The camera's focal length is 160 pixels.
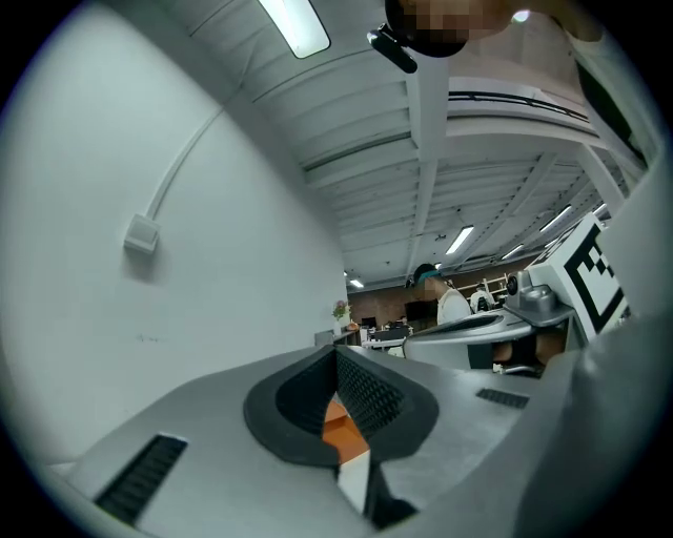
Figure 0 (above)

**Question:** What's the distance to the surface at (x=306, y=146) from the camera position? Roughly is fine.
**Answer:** about 1.3m

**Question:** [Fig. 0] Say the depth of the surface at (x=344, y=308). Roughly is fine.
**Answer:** about 1.3m

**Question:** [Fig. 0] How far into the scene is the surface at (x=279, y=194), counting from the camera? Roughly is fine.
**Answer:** about 1.0m

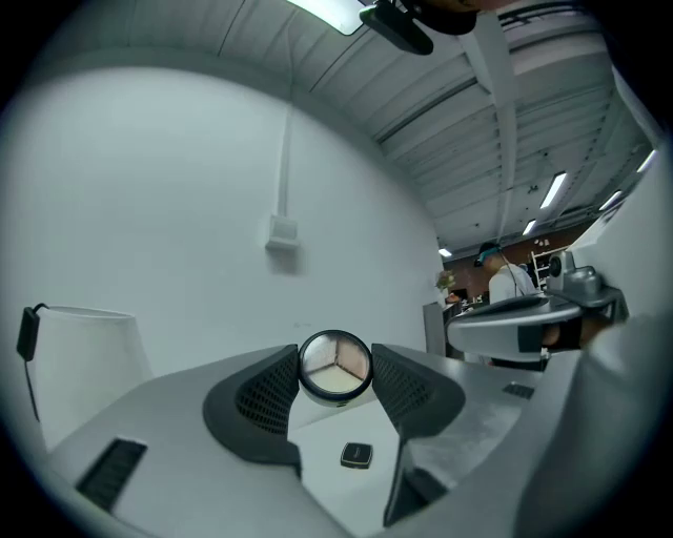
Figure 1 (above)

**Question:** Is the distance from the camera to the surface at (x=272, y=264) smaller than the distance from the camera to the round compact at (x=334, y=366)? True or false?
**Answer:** false

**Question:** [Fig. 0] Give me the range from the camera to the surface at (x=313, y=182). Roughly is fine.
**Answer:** about 1.5m

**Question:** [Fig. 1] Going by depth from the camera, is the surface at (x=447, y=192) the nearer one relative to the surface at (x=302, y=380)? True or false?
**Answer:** false

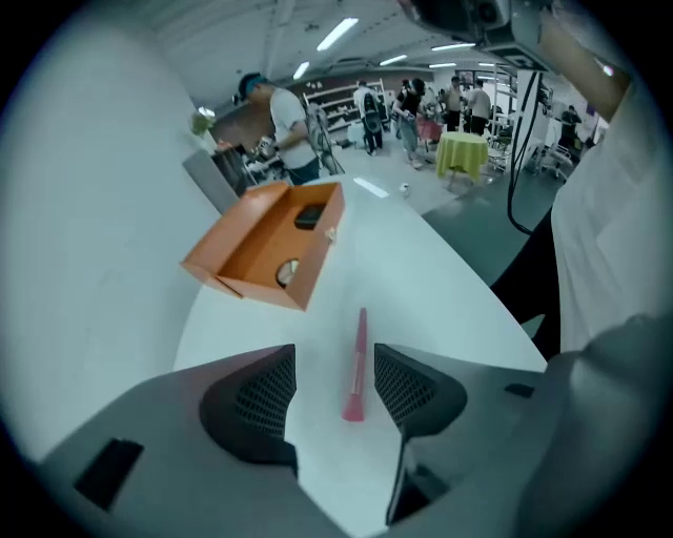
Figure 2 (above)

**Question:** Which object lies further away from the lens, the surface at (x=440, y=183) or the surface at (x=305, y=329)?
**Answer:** the surface at (x=440, y=183)

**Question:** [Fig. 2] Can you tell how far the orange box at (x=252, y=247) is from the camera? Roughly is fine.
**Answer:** about 0.3m

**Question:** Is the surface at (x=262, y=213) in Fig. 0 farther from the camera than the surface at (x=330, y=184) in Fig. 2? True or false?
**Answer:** true

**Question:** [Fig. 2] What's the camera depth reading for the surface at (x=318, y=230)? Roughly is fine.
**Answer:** about 0.2m

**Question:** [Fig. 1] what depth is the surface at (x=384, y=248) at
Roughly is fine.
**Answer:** about 0.8m

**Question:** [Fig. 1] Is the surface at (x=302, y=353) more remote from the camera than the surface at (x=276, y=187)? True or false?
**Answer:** false

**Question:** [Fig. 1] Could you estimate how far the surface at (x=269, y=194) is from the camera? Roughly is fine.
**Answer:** about 0.5m

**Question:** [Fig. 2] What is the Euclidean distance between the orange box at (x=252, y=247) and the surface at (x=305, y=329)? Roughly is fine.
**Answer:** about 0.2m

